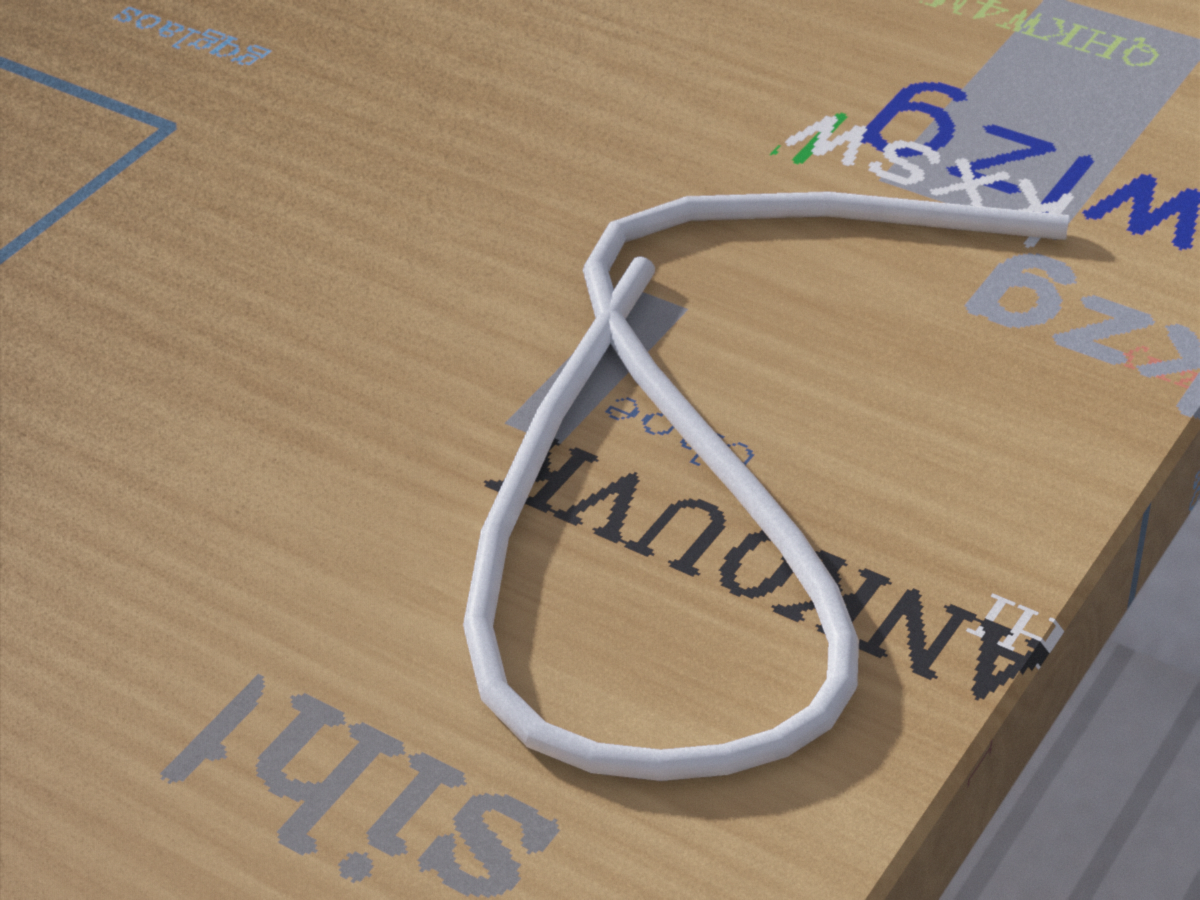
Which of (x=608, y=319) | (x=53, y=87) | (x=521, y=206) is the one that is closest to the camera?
(x=608, y=319)

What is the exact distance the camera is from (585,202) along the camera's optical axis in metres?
0.492

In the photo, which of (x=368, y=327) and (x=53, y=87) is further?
(x=53, y=87)

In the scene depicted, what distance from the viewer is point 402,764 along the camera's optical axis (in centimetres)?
38.1

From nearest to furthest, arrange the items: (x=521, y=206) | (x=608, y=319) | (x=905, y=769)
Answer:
(x=905, y=769) < (x=608, y=319) < (x=521, y=206)

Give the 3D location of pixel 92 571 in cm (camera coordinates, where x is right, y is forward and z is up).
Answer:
(-9.2, 41.7, -2.2)

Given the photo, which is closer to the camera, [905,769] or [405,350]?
[905,769]

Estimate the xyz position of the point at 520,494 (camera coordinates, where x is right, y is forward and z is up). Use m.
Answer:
(-0.015, 0.421, -0.008)

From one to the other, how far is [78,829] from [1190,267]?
246 millimetres

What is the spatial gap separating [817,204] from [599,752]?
0.504 feet

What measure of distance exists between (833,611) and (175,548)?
0.396 feet

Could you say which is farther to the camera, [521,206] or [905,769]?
[521,206]

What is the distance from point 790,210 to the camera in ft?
1.580

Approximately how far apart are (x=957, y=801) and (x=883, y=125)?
18.4cm

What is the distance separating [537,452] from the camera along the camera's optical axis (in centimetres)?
42.8

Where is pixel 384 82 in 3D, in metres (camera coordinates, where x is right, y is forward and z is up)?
(-0.050, 0.528, 0.084)

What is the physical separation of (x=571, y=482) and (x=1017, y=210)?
0.117m

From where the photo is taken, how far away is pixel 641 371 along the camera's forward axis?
444 mm

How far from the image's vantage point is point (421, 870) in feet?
1.197

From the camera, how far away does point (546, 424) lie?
1.422ft

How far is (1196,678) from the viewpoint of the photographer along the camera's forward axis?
1484 millimetres

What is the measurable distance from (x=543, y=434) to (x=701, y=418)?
3.0 centimetres

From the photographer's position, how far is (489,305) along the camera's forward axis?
468 mm
